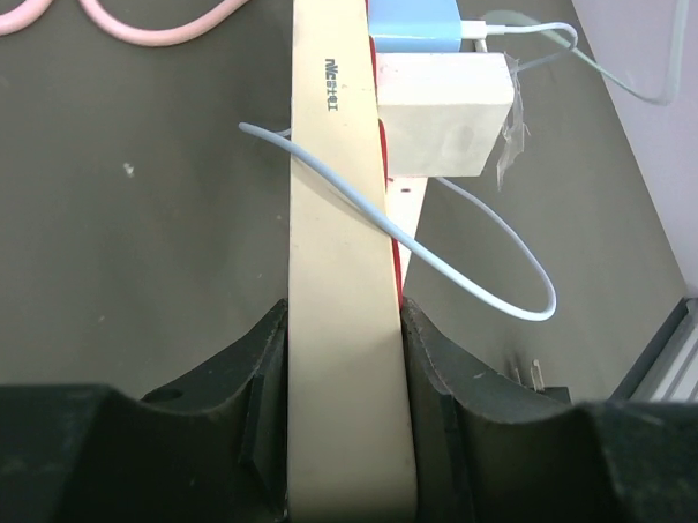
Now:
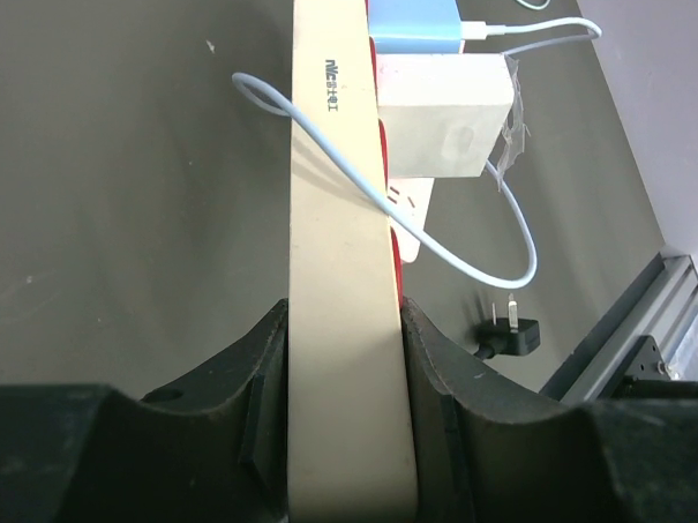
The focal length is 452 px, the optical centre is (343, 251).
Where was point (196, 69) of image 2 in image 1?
[110, 201]
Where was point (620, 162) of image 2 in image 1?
[633, 204]
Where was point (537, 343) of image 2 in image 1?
hidden
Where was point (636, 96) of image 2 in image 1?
[651, 127]
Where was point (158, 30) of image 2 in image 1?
[61, 163]
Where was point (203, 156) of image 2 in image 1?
[118, 306]
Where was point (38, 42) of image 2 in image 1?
out of view
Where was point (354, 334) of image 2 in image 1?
moved
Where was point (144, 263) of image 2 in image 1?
hidden
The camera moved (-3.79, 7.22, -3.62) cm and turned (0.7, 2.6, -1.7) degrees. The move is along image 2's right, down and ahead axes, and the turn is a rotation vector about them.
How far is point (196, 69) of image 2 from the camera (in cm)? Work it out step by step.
Match in image 1: (110, 201)
Lens distortion: small
Corrected for the turn = (110, 201) rotated by (-0.7, -2.6, 1.7) degrees = (85, 198)
Disparity in y = 198 - 69 = 129 px
Pixels from centre = 198 - 251 = -53 px
Depth = (focal length * move down - pixels from centre * move ahead) / disparity = (452 * 7.22 - (-53) * (-3.62)) / 129 = (3263.44 - 191.86) / 129 = 3071.58 / 129 = 23.8 cm
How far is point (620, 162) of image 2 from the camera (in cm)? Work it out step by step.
Match in image 1: (633, 204)
Lens distortion: small
Corrected for the turn = (633, 204) rotated by (-0.7, -2.6, 1.7) degrees = (606, 219)
Disparity in y = 219 - 162 = 57 px
Pixels from centre = 219 - 251 = -32 px
Depth = (focal length * move down - pixels from centre * move ahead) / disparity = (452 * 7.22 - (-32) * (-3.62)) / 57 = (3263.44 - 115.84) / 57 = 3147.6 / 57 = 55.2 cm
